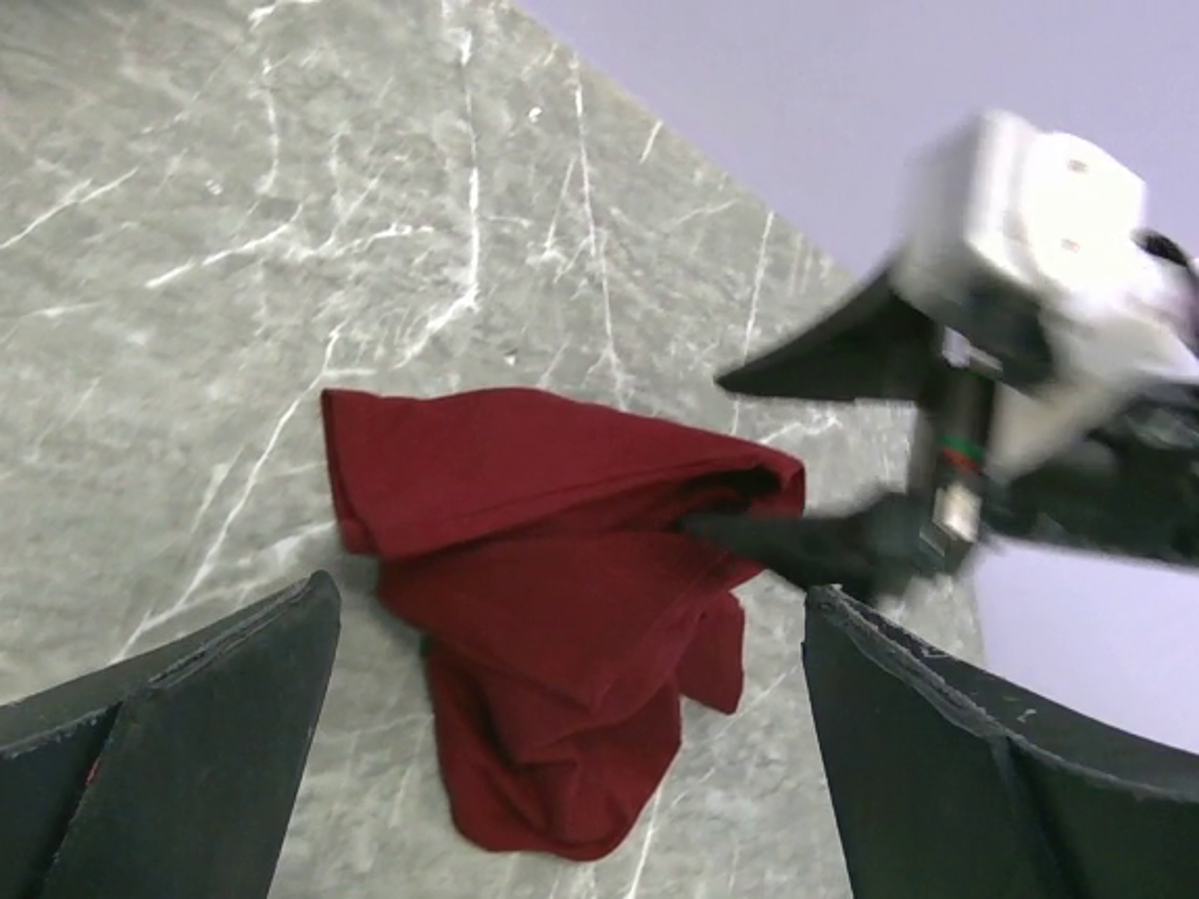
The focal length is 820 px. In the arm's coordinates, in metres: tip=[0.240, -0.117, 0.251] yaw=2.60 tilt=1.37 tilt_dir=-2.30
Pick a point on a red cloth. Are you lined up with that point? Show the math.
Red cloth: at (516, 512)
Where the gripper would land, going straight down: (155, 728)
Gap right in the image ≈ 0.101 m
Gap up in the image ≈ 0.094 m
Image right, in the arm's axes = (cos(yaw), sin(yaw)) = (cos(2.60), sin(2.60)) = (-0.857, 0.516)
Image up, in the arm's axes = (-sin(yaw), cos(yaw)) = (-0.516, -0.857)
Move = gap right × image right + gap up × image up = 0.101 × (-0.857, 0.516) + 0.094 × (-0.516, -0.857) = (-0.135, -0.028) m
Goal = tip + move = (0.240, -0.117) + (-0.135, -0.028) = (0.105, -0.145) m
Distance to move = √((-0.135)² + (-0.028)²) = 0.138 m
Lined up (within 0.02 m)? 0.138 ≥ 0.02, so no
